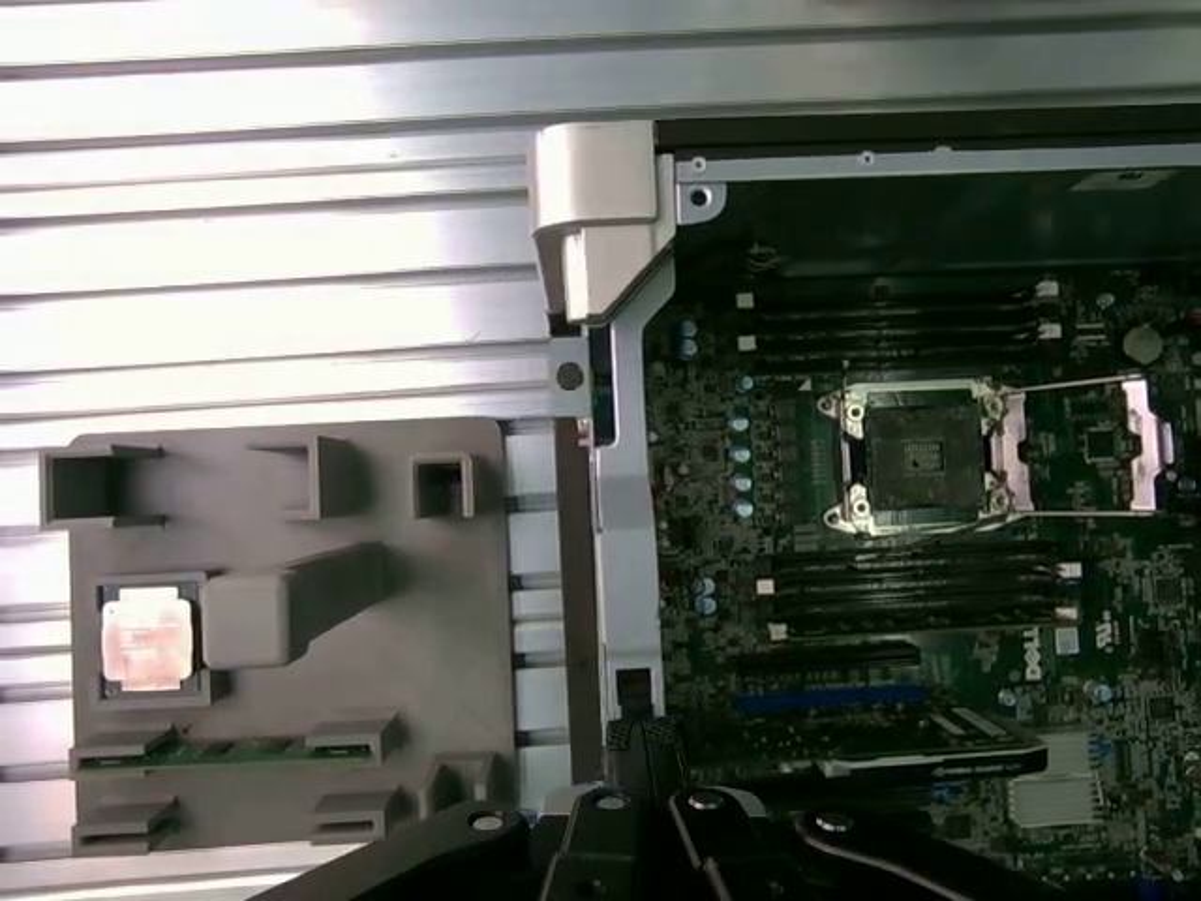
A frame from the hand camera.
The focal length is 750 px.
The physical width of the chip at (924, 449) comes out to 58 millimeters.
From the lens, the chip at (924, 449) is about 364 millimeters away.
